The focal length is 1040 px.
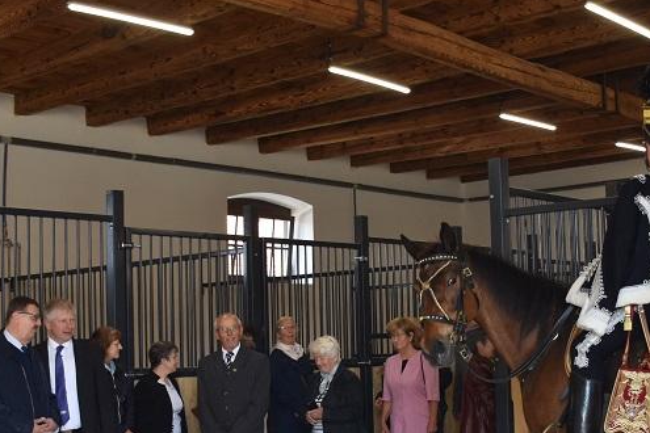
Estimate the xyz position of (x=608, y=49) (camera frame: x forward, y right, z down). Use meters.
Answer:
(9.31, 2.53, -1.49)

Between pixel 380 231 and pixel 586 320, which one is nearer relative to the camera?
pixel 586 320

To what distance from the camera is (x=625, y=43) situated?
9.17 meters

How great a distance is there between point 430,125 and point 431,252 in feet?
23.0

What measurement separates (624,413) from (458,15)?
529 cm

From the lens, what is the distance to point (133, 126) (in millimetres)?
11119

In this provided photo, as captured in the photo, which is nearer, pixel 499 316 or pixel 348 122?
pixel 499 316

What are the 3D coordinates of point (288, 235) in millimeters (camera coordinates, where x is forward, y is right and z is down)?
(12510, -433, 232)

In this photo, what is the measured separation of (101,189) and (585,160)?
626cm

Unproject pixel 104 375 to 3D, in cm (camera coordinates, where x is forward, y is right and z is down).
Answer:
(495, -104, 75)

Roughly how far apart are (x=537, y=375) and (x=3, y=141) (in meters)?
7.24

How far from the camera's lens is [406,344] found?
614cm

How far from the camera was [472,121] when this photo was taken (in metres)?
11.3

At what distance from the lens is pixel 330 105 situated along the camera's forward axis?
10.8 m

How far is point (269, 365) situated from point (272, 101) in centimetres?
463

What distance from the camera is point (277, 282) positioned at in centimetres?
739

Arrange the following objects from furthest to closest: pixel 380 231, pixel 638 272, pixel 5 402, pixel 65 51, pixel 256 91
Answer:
1. pixel 380 231
2. pixel 256 91
3. pixel 65 51
4. pixel 5 402
5. pixel 638 272

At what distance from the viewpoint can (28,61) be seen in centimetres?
903

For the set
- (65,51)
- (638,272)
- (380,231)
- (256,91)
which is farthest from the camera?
(380,231)

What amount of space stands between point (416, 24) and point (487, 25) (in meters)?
0.64

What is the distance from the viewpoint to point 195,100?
10043 millimetres

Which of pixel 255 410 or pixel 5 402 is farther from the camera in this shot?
pixel 255 410

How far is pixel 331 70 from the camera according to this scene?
8.83 meters
